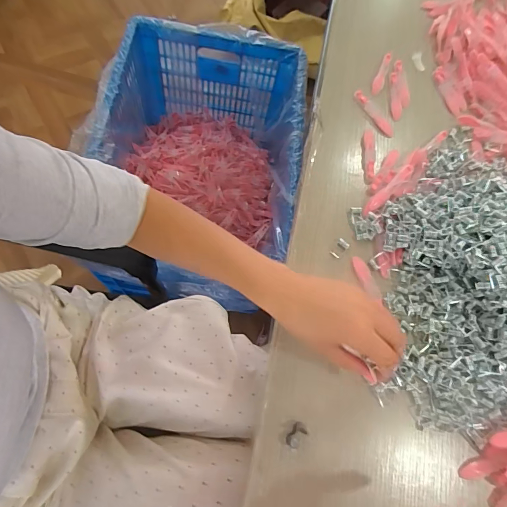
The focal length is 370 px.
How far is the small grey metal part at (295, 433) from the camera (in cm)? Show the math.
Edges: (304, 424), (286, 445)
Actual span ≈ 2.5 cm
Apparent span = √((304 - 286)² + (445 - 424)²) = 28 px
Depth = focal length × actual span / apparent span = 370 × 2.5 / 28 = 33.0 cm
